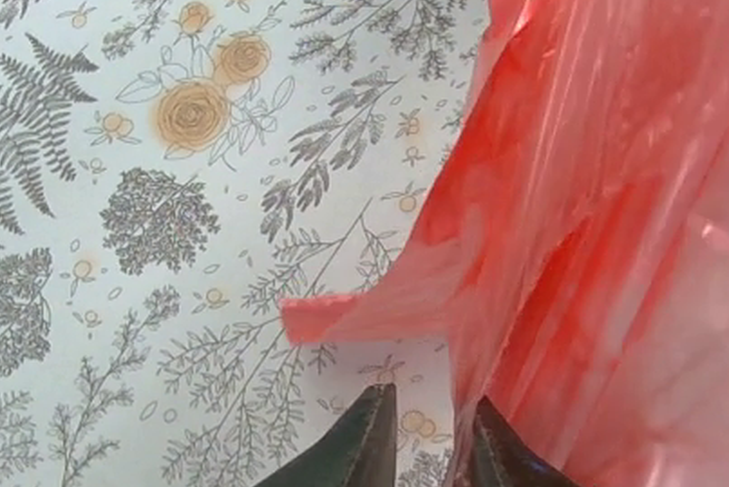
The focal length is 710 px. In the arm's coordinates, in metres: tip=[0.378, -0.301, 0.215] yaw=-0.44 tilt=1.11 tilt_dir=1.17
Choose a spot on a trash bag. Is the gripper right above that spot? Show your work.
Trash bag: at (715, 248)
Where the gripper would land: (457, 451)
Offset right in the picture ~ 0.084 m
Offset up in the picture ~ 0.055 m
Picture right, in the arm's axes = (cos(yaw), sin(yaw)) = (cos(-0.44), sin(-0.44)) = (0.905, -0.426)
Picture up, in the arm's axes = (-sin(yaw), cos(yaw)) = (0.426, 0.905)
Move = offset right * picture right + offset up * picture up = 0.084 * (0.905, -0.426) + 0.055 * (0.426, 0.905) = (0.099, 0.014) m
Target = tip + move = (0.378, -0.301) + (0.099, 0.014) = (0.477, -0.287) m
Length of the move = sqrt(0.099**2 + 0.014**2) = 0.100 m
Lined up (within 0.02 m)? 0.100 >= 0.02, so no
